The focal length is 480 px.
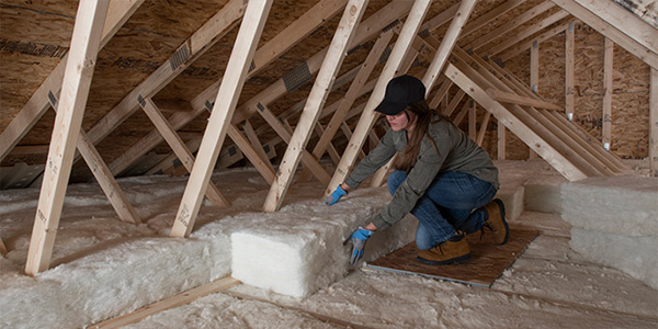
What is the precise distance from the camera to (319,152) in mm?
3783

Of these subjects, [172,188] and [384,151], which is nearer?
[384,151]

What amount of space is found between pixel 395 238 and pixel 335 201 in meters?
0.44

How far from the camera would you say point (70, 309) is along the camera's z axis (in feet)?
5.53

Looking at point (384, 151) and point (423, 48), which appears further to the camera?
point (423, 48)

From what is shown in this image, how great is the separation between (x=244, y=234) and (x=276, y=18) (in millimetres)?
1362

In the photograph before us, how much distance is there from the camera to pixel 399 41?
2979mm

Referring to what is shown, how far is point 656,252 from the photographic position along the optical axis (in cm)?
225

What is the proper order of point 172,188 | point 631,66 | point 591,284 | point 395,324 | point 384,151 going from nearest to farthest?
point 395,324
point 591,284
point 384,151
point 172,188
point 631,66

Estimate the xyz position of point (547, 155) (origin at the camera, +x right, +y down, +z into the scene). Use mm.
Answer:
(1514, -64, 3314)

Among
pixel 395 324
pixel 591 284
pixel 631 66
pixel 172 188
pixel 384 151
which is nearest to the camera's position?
pixel 395 324

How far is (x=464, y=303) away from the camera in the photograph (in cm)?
205

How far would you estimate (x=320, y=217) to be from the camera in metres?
2.51

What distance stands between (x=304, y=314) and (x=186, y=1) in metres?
1.59

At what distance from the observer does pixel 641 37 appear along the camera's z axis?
8.63 ft

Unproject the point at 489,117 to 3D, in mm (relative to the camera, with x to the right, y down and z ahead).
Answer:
(2412, -700, 7191)

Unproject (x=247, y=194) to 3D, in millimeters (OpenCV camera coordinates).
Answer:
(-590, 218, 3457)

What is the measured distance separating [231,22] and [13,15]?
939 mm

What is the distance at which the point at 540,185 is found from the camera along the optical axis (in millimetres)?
4121

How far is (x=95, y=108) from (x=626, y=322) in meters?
3.01

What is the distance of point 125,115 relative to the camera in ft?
10.0

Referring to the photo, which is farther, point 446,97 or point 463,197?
point 446,97

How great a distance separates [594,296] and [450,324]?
2.50 feet
